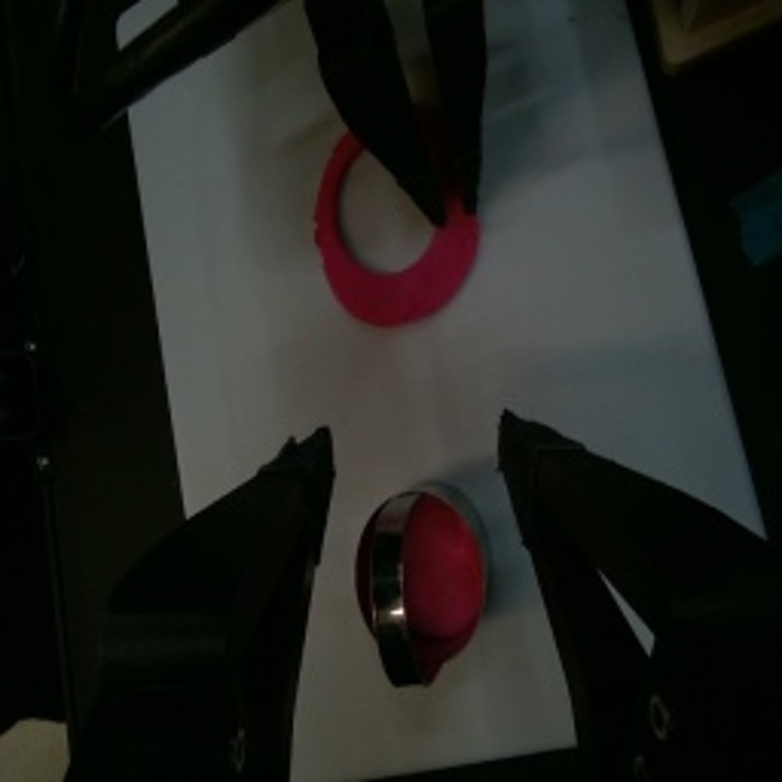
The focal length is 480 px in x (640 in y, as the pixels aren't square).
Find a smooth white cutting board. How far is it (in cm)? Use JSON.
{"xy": [581, 313], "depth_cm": 19.7}
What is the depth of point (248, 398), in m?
0.248
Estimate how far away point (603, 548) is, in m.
0.088
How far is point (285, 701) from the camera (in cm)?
10.1
